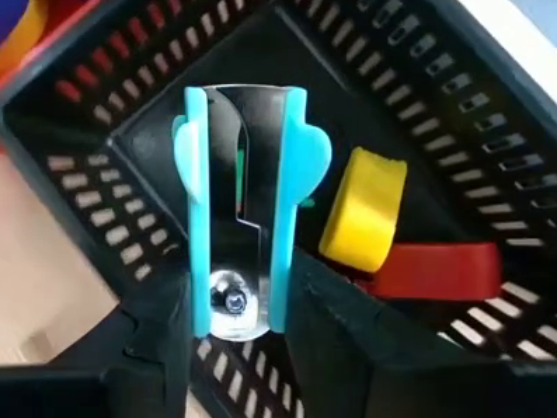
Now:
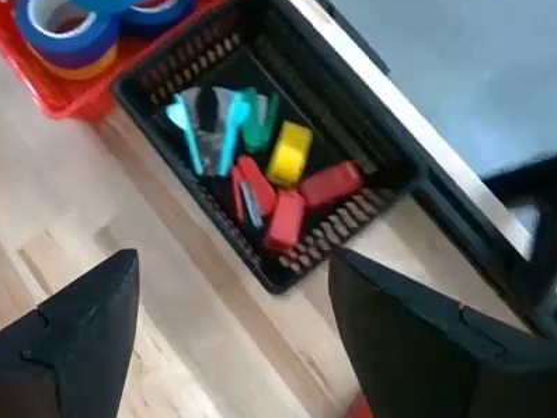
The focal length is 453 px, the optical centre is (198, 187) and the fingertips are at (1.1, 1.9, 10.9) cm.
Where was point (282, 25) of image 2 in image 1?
out of view
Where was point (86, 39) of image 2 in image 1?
out of view
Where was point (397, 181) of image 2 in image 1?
out of view
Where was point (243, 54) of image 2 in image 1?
[268, 13]
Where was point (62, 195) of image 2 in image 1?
out of view
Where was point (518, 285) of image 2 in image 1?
out of view
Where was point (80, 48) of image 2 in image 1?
out of view
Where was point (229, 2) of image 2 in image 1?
out of view
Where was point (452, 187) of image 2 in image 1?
out of view
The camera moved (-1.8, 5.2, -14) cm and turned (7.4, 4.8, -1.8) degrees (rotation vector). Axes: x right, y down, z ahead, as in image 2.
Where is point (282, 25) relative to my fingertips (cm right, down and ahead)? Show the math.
In image 1: out of view, so can't triangulate
Depth by eye ≈ 27.5 cm
Right of the camera = (x - centre x) × depth / focal length = (282 - 198) × 27.5 / 453 = 5.1 cm
Down from the camera = (y - centre y) × depth / focal length = (25 - 187) × 27.5 / 453 = -9.8 cm
From the fingertips = (right, down, depth) - fingertips = (5.1, -9.8, 27.5) - (1.1, 1.9, 10.9) = (4.0, -11.7, 16.6) cm
Between the fingers? no
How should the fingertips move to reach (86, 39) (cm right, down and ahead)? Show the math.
In image 1: out of view, so can't triangulate
Depth by eye ≈ 27.4 cm
Right of the camera = (x - centre x) × depth / focal length = (86 - 198) × 27.4 / 453 = -6.8 cm
Down from the camera = (y - centre y) × depth / focal length = (39 - 187) × 27.4 / 453 = -9.0 cm
From the fingertips = (right, down, depth) - fingertips = (-6.8, -9.0, 27.4) - (1.1, 1.9, 10.9) = (-7.9, -10.9, 16.5) cm
Between the fingers? no
